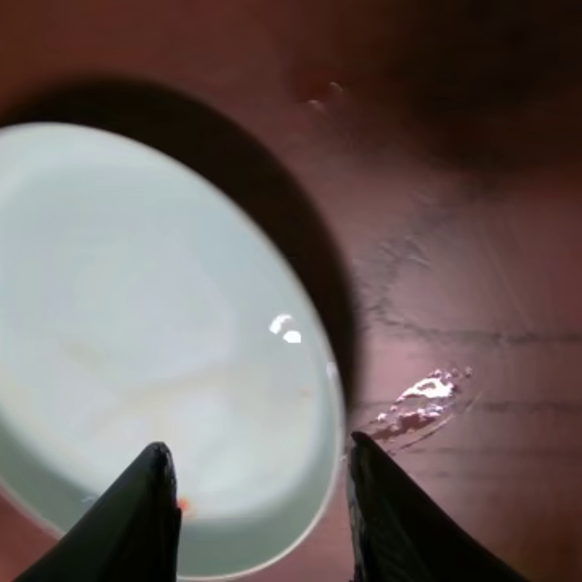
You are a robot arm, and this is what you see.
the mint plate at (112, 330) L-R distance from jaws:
Left: 5 cm
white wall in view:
No
